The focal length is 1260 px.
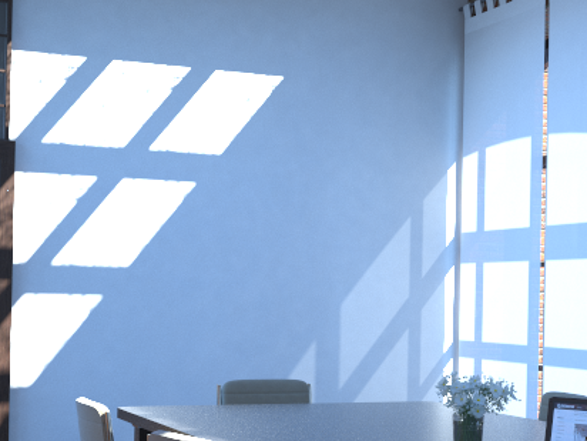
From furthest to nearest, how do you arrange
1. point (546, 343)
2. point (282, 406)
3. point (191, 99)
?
point (191, 99), point (546, 343), point (282, 406)

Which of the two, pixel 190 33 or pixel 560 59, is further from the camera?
pixel 190 33

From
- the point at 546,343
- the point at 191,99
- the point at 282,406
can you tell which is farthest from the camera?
the point at 191,99

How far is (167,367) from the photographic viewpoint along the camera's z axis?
369 inches

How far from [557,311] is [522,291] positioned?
51 cm

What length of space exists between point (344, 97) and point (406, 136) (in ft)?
2.02

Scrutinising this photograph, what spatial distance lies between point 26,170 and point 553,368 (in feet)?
13.0

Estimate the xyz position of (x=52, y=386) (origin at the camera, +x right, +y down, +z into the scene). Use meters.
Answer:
(-1.71, 1.18, 9.08)

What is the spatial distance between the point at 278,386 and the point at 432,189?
3592mm

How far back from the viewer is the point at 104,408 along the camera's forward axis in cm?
528

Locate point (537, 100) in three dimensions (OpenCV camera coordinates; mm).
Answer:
(1790, -877, 9192)

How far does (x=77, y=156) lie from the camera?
9.23m

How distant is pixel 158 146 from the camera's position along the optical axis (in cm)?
944

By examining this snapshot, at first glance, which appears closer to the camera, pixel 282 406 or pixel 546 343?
pixel 282 406

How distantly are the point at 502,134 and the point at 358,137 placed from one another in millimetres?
1149

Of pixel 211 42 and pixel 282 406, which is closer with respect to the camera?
pixel 282 406

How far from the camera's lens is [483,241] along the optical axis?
984 cm

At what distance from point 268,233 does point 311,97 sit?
43.9 inches

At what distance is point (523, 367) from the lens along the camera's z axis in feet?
30.1

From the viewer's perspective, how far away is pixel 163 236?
942cm

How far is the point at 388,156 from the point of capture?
10.1 m

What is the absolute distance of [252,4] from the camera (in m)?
9.76

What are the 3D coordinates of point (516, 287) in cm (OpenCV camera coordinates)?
(167, 50, 934)
